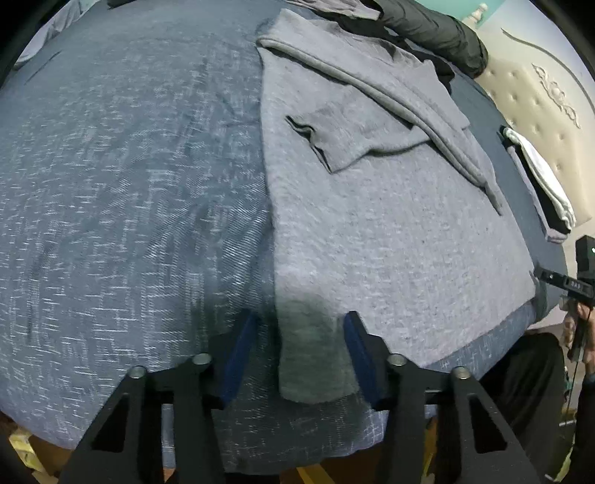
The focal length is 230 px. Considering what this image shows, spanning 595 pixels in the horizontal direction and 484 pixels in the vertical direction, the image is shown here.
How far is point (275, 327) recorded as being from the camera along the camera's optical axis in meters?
0.128

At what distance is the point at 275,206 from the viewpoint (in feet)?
0.497

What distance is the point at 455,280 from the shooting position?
18.3cm

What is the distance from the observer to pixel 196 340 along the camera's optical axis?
4.43 inches

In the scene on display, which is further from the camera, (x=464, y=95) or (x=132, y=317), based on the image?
(x=464, y=95)

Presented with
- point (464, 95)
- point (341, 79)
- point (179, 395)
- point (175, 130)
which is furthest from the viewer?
point (464, 95)

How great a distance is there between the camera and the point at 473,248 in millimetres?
209

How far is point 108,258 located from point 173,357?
75mm

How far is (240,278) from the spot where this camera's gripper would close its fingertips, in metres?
0.039

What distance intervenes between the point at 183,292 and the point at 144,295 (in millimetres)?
25

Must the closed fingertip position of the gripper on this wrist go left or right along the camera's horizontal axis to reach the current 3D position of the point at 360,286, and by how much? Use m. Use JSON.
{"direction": "right", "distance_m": 0.043}

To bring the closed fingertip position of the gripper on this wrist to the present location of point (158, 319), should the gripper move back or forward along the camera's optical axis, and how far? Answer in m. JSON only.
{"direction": "back", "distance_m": 0.022}

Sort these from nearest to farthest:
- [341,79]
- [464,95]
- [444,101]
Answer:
[341,79], [444,101], [464,95]

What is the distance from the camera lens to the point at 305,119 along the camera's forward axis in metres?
0.186

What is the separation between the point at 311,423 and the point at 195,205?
160 mm

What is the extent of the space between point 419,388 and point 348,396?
8.5 centimetres

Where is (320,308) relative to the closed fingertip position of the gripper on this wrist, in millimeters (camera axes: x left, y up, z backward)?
(-13, 1, -4)

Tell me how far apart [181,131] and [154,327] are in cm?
15.2

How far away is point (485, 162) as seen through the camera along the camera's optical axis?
31.5cm

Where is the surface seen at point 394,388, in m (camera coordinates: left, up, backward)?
(-0.033, -0.046, -0.063)

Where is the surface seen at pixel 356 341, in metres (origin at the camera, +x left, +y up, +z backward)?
(-0.026, -0.040, -0.095)

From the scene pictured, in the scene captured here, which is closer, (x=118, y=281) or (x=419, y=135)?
(x=118, y=281)

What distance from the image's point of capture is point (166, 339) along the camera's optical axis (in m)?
0.107

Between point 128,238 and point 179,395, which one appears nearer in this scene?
point 179,395

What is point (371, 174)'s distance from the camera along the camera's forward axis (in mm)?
196

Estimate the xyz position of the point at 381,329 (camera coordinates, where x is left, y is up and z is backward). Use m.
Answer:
(-0.058, -0.054, -0.146)

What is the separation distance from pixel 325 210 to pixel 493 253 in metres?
0.251
